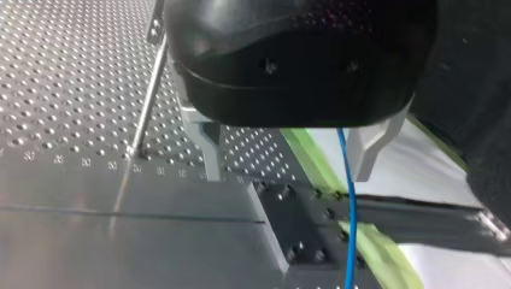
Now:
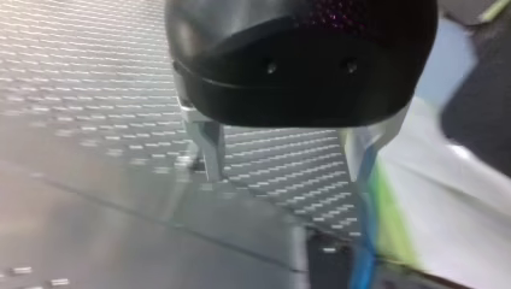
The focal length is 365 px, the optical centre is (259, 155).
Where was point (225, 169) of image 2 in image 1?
[169, 149]
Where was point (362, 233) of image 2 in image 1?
[296, 176]
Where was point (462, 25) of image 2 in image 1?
out of view
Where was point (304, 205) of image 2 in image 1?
[245, 165]
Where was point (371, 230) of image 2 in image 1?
[304, 172]
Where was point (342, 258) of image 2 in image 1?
[292, 200]
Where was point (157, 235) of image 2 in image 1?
[136, 225]
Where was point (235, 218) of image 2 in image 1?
[196, 191]
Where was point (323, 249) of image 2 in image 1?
[279, 198]
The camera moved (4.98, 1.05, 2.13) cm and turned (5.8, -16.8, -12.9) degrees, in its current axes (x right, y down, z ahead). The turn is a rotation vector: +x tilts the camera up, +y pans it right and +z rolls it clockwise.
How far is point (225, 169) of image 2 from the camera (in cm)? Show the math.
Same point in image 1: (169, 149)
Lens distortion: small
Without the rotation = (169, 149) rotated by (-5.8, 16.8, 12.9) degrees = (276, 178)
Parallax in x = 276 - 225 = 51 px
Pixels from centre = 276 - 259 = 17 px
Depth = (focal length · move right - pixels from centre · move ahead) / parallax = (365 · 4.98 - 17 · 2.13) / 51 = (1817.7 - 36.21) / 51 = 1781.49 / 51 = 34.9 cm
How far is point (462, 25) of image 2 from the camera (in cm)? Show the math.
Same point in image 1: out of view, so can't triangulate
Depth ≈ 126.7 cm
